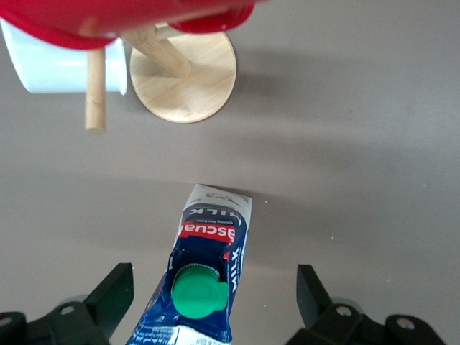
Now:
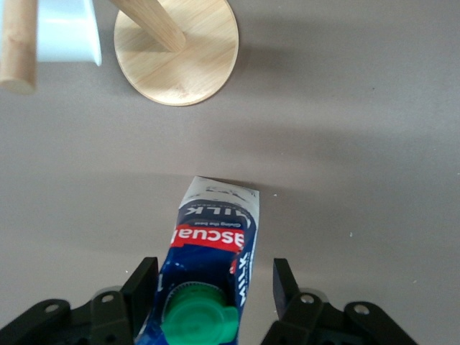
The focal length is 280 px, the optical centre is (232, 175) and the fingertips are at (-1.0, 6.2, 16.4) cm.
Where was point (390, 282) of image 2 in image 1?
[367, 279]
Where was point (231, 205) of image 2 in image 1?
[226, 208]
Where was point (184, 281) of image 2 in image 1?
[188, 263]
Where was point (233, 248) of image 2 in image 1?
[226, 239]
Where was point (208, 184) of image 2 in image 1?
[207, 190]
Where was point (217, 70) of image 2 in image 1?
[217, 93]
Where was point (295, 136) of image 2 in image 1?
[284, 150]
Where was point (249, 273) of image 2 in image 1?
[240, 265]
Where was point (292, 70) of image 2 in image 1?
[281, 94]
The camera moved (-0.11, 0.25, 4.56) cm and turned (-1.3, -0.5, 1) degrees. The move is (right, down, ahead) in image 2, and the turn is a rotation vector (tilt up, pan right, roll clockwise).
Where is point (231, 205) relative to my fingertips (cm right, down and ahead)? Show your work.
Same point in image 1: (226, 208)
Lens distortion: small
Without the rotation = (226, 208) rotated by (1.3, 0.5, -1) degrees = (229, 202)
Disparity in y = 202 - 205 = -3 px, too small to triangulate
Depth ~ 20.9 cm
Right of the camera = (x - centre x) * depth / focal length = (231 - 232) * 20.9 / 280 = -0.1 cm
Down from the camera = (y - centre y) * depth / focal length = (205 - 175) * 20.9 / 280 = 2.2 cm
From the fingertips = (right, down, depth) - fingertips = (-0.1, 2.2, 20.9) - (-1.0, 6.2, 16.4) = (0.9, -4.0, 4.5) cm
Between the fingers? no
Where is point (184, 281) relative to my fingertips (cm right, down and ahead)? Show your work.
Same point in image 1: (188, 263)
Lens distortion: small
Without the rotation = (188, 263) rotated by (1.3, 0.5, -1) degrees = (192, 257)
Disparity in y = 257 - 281 = -24 px
Pixels from centre = 257 - 175 = 82 px
Depth = (focal length * move down - pixels from centre * move ahead) / disparity = (280 * 0.25 - 82 * 4.56) / (-24) = (70 - 373.92) / (-24) = -303.92 / (-24) = 12.7 cm
Right of the camera = (x - centre x) * depth / focal length = (184 - 232) * 12.7 / 280 = -2.2 cm
Down from the camera = (y - centre y) * depth / focal length = (281 - 175) * 12.7 / 280 = 4.8 cm
From the fingertips = (right, down, depth) - fingertips = (-2.2, 4.8, 12.7) - (-1.0, 6.2, 16.4) = (-1.2, -1.4, -3.7) cm
Between the fingers? maybe
